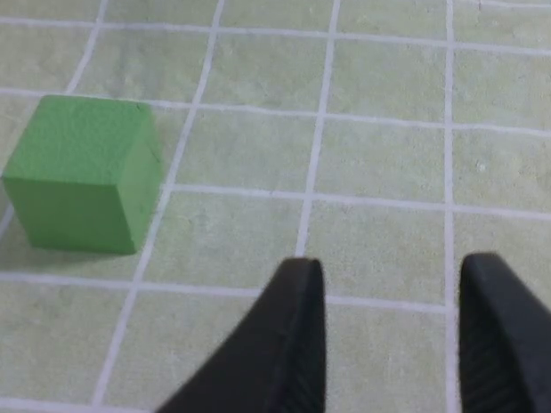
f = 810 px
Let's figure out how wide the green cube at (x=85, y=165) is. I need it in millimeters. Roughly is fine. Answer: 51
Say the depth of the green cube at (x=85, y=165). I need it in millimeters. Roughly is fine. Answer: 243
